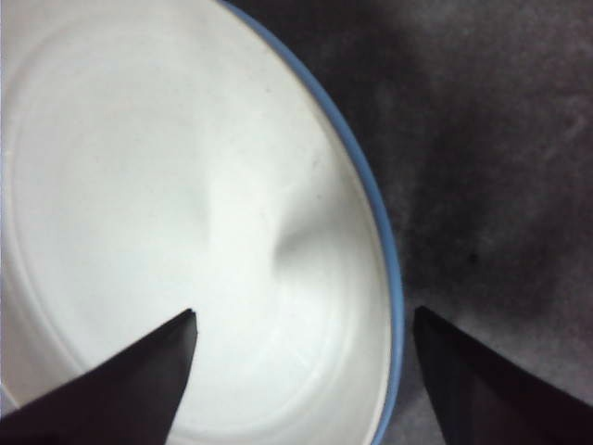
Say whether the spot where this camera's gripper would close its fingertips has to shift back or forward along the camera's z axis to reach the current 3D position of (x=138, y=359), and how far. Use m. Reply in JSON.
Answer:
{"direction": "back", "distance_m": 0.032}

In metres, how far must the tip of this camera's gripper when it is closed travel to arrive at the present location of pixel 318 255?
0.02

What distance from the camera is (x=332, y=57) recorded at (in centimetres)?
12.9

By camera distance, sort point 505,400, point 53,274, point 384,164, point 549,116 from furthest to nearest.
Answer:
1. point 53,274
2. point 384,164
3. point 549,116
4. point 505,400

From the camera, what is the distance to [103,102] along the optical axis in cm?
16.0

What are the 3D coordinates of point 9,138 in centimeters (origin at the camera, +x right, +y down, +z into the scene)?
(-13.2, -3.7, 18.8)

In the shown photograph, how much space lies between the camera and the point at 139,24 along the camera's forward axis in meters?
0.14

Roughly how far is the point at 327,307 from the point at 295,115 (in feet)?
0.21

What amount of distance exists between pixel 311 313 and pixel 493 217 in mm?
65

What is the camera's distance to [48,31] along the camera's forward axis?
0.16 metres

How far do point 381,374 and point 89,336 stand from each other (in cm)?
14.5

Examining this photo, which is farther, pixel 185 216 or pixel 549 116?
pixel 185 216

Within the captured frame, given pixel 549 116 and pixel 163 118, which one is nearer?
pixel 549 116

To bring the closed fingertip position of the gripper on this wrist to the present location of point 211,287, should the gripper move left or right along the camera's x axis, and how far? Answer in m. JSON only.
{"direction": "left", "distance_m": 0.037}

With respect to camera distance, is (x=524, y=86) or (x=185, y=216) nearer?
(x=524, y=86)

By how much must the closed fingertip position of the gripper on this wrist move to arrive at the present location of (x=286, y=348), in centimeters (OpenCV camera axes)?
(-0.7, 1.6, 2.9)

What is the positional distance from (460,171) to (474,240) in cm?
2.1

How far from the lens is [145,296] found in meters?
0.18

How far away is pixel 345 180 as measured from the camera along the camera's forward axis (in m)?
0.12

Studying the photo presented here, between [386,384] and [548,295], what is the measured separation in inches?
2.08

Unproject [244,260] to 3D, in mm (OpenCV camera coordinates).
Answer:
(-22, 14, 152)

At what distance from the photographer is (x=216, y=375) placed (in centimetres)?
17.3

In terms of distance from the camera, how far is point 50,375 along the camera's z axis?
0.680ft

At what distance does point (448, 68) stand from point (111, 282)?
0.523ft

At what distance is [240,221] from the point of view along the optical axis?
14.8cm

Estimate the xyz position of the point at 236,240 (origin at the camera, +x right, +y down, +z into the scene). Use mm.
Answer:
(-24, 7, 151)

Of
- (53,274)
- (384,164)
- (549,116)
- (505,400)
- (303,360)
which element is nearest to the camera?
(505,400)
